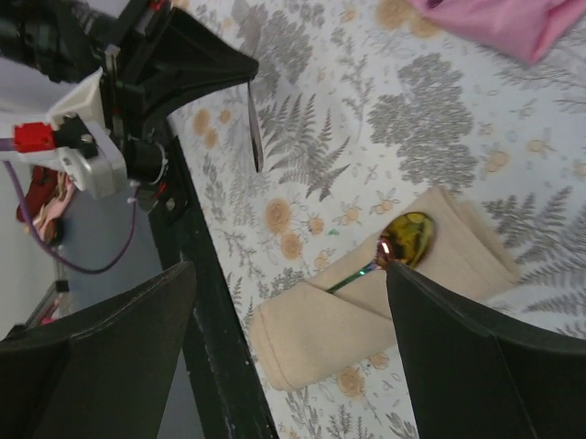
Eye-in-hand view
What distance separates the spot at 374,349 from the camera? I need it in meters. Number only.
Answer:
0.304
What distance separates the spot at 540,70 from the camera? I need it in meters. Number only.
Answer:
0.256
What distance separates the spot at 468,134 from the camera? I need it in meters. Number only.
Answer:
0.285
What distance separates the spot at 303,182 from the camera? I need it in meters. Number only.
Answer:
0.390
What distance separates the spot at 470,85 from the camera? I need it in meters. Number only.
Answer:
0.287
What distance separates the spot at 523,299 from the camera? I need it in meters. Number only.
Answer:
0.252
